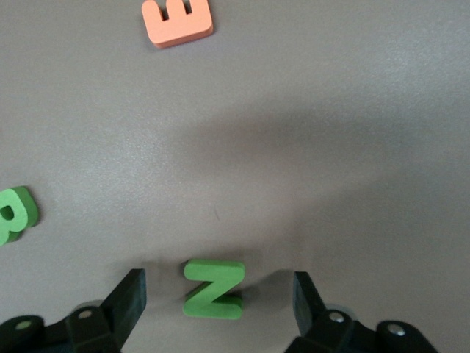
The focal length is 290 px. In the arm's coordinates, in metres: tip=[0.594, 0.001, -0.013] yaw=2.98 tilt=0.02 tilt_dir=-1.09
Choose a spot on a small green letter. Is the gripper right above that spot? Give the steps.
Small green letter: at (208, 301)
Where the gripper would land: (219, 287)
Error right in the image ≈ -0.005 m
Error up in the image ≈ -0.001 m
Image right, in the arm's axes = (cos(yaw), sin(yaw)) = (cos(2.98), sin(2.98)) = (-0.987, 0.161)
Image up, in the arm's axes = (-sin(yaw), cos(yaw)) = (-0.161, -0.987)
Move = error right × image right + error up × image up = -0.005 × (-0.987, 0.161) + (-0.001) × (-0.161, -0.987) = (0.005, 0.000) m
Goal = tip + move = (0.594, 0.001) + (0.005, 0.000) = (0.599, 0.001) m
Length of the move = √(0.005² + 0.000²) = 0.005 m
Lined up (within 0.02 m)? 0.005 < 0.02, so yes
